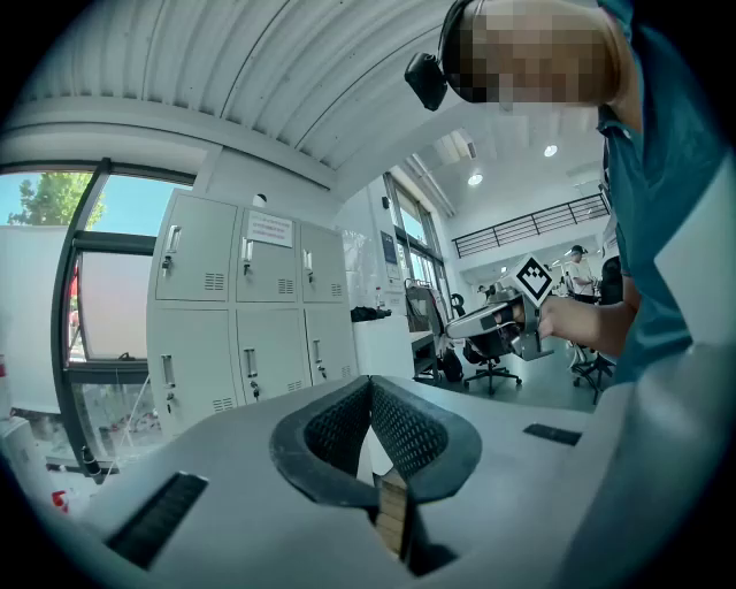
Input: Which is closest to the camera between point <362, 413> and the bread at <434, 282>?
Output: not in frame
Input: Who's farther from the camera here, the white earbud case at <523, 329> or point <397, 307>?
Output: not visible
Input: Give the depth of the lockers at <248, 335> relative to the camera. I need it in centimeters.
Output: ~58.6 cm
